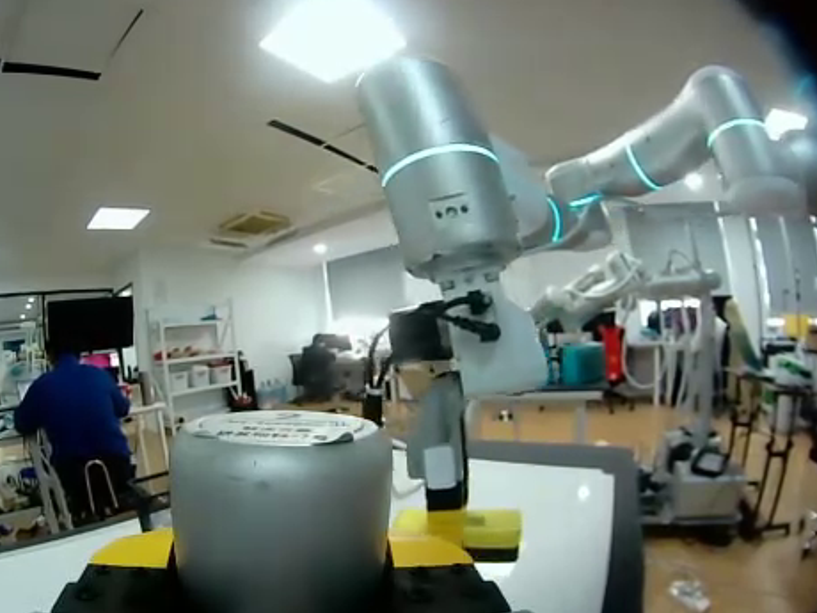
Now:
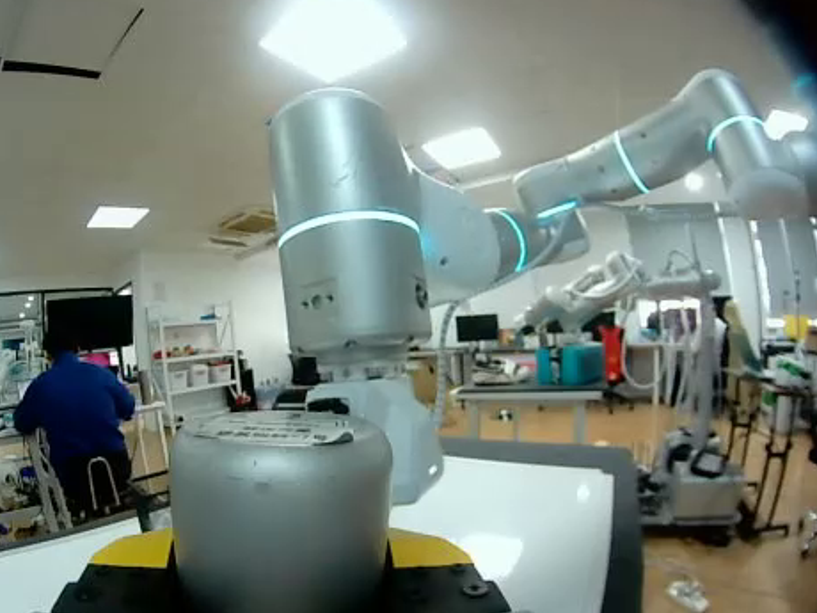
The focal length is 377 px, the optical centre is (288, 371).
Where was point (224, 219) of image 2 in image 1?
[225, 220]
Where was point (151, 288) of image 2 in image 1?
[152, 289]
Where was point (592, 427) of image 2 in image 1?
[593, 427]
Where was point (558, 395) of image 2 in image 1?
[559, 395]
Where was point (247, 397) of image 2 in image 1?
[248, 397]
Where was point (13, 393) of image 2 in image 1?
[13, 394]
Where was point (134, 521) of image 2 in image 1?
[134, 522]
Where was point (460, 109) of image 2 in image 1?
hidden
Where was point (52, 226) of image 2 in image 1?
[52, 227]
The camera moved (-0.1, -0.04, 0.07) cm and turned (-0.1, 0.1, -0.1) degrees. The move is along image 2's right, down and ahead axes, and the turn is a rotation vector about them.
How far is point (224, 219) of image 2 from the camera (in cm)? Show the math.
In image 1: (225, 220)
Lens distortion: too large to triangulate
Estimated depth ≈ 418.8 cm
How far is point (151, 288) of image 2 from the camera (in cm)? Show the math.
In image 1: (152, 289)
Lens distortion: too large to triangulate
Estimated depth ≈ 494.4 cm
